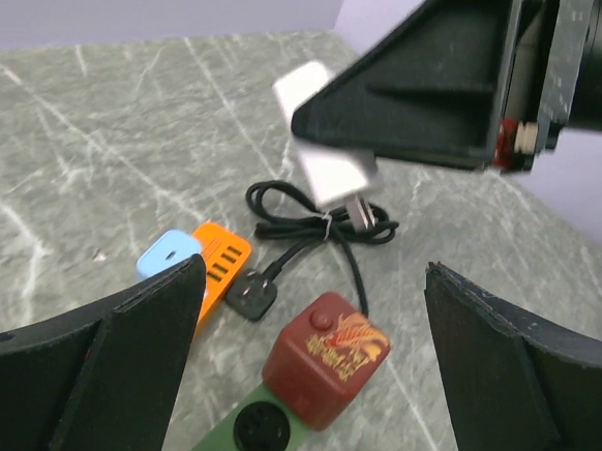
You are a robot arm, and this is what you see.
How far forward of the tool tip is the orange power strip located at (x=226, y=250), along the tool axis? [cm] No need to be exact. Write numbers in words.
Answer: eleven centimetres
Tell me the sideways offset of the green power strip located at (x=261, y=411) relative to the end effector. [cm] No need to be exact. Write numbers in words.
Answer: four centimetres left
You're trying to reach the orange power strip located at (x=226, y=250). Move left or right?
Answer: left
what depth is the green power strip located at (x=261, y=411) at
[cm] No need to be exact. Write numbers in words.
Answer: twenty-six centimetres
